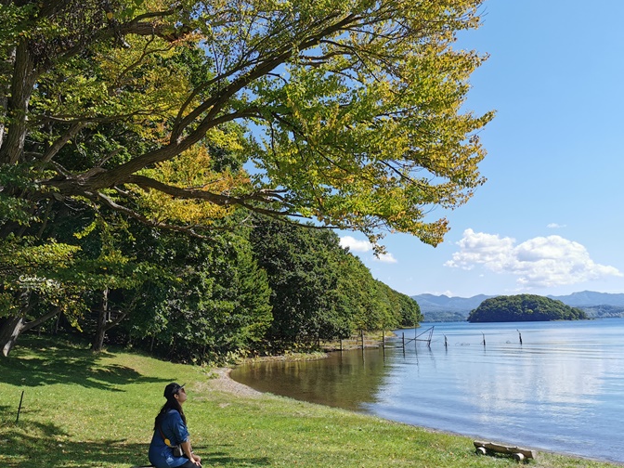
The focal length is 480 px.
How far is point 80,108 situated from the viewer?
36.8 feet

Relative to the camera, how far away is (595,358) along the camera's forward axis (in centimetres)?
5489

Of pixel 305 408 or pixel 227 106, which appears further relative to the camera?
pixel 305 408

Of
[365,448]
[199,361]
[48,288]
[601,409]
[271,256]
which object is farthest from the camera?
[271,256]

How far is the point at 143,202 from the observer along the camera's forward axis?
12792mm

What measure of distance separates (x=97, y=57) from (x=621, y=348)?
8056 centimetres

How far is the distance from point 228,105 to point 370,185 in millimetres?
3120

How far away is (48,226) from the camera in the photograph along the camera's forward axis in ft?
75.1

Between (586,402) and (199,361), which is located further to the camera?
(199,361)

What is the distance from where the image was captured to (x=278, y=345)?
5534 cm

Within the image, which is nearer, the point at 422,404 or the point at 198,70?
the point at 198,70

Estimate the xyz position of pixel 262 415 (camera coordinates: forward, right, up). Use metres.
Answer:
(17.47, -1.85, -6.72)

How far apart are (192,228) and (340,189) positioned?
19.4ft

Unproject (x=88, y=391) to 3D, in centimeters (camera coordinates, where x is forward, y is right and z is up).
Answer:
(1884, -904, -637)

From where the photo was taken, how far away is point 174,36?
9122 millimetres

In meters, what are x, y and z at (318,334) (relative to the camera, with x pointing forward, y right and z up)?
(59.93, 0.72, -12.68)

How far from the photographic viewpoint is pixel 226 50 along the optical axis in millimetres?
8746

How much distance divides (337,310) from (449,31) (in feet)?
191

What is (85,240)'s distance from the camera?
70.3 feet

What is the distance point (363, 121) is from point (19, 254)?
7.37m

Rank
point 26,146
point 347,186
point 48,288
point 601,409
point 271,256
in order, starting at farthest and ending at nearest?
point 271,256, point 601,409, point 26,146, point 48,288, point 347,186

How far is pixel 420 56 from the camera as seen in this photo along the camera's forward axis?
8.68 meters

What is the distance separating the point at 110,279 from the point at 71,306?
1.18m
